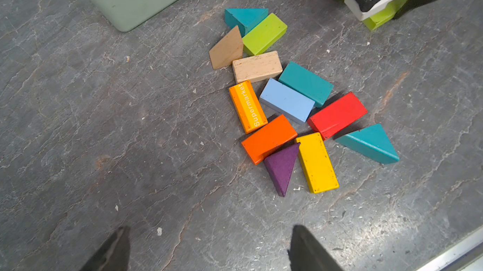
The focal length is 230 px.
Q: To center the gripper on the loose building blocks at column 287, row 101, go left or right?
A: right
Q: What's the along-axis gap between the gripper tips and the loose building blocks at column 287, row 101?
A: 19.8 centimetres
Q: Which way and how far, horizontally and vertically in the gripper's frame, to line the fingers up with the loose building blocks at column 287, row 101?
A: 9.7 centimetres to the right / 3.0 centimetres down
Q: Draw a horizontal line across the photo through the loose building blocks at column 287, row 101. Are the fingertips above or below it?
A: below
